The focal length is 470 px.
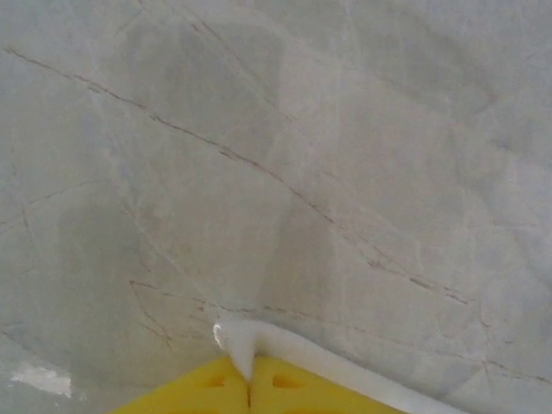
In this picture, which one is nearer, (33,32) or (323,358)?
(33,32)

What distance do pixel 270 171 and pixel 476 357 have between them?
0.201 feet

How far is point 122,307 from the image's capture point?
8.7 centimetres

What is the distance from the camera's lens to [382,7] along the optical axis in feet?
0.267

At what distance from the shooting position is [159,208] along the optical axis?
0.273ft

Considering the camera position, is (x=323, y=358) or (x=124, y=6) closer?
(x=124, y=6)

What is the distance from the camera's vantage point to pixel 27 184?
7.8cm

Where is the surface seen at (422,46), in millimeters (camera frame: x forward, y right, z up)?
(84, 26, 28)

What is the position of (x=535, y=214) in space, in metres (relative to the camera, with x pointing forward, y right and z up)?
(0.096, 0.052, -0.001)

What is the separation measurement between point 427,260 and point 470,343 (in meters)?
0.022

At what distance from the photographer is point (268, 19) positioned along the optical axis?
79 millimetres

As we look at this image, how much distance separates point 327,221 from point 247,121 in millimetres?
24

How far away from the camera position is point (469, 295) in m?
0.098

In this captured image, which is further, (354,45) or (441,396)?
(441,396)

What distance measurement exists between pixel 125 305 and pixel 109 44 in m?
0.047

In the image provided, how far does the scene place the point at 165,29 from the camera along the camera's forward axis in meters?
0.076

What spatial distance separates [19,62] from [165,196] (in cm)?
3.3

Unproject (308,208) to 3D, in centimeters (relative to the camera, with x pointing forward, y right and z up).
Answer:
(8.8, 0.6, 0.0)

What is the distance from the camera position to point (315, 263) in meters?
0.091

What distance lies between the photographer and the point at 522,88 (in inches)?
3.51
